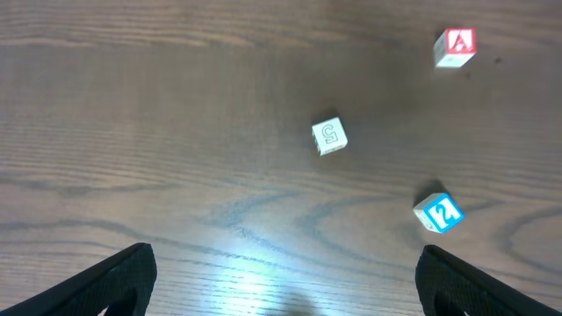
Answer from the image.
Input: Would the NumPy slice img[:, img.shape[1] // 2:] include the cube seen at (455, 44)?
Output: yes
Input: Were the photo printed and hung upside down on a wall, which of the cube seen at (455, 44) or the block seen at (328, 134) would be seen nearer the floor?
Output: the cube
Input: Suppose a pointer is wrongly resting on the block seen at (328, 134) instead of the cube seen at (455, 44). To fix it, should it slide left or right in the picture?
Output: right
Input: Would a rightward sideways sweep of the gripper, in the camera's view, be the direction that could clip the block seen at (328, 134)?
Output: yes
